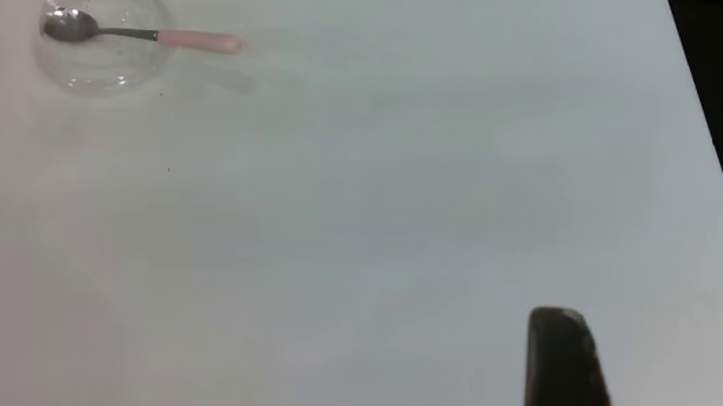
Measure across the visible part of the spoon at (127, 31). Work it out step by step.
Actual size ~ 13.1 cm
Edges: (41, 21), (239, 46)
Size in the image = sqrt((239 - 41)**2 + (46 - 21)**2) = 200 px
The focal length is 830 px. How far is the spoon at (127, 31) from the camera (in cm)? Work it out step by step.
Depth = focal length * actual size / size in the image = 830 * 13.1 / 200 = 54.4 cm
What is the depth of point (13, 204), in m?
0.492
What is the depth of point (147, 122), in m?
0.521
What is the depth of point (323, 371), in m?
0.451
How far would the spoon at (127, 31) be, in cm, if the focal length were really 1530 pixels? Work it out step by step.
Depth = focal length * actual size / size in the image = 1530 * 13.1 / 200 = 100.2 cm
